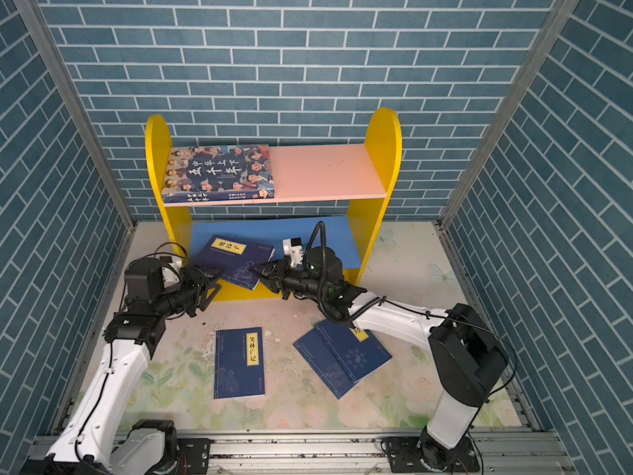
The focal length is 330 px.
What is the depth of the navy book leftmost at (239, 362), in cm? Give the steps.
Actual size ≈ 19.5 cm
Endpoints: (239, 327), (239, 398)
Size in pixels = 398 - 327 = 71 px
Depth = focal length × actual size / size in pixels = 330 × 19.5 / 71 = 90.6 cm
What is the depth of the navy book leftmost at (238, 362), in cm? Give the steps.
Actual size ≈ 13.2 cm
Endpoints: (214, 362), (263, 362)
Size in pixels = 263 - 214 = 49 px
Depth = focal length × actual size / size in pixels = 330 × 13.2 / 49 = 88.9 cm
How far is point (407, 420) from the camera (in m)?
0.806
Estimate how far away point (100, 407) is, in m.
0.446
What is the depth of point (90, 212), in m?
1.038
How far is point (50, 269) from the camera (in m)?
0.837
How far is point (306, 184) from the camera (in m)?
0.750
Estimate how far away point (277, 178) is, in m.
0.774
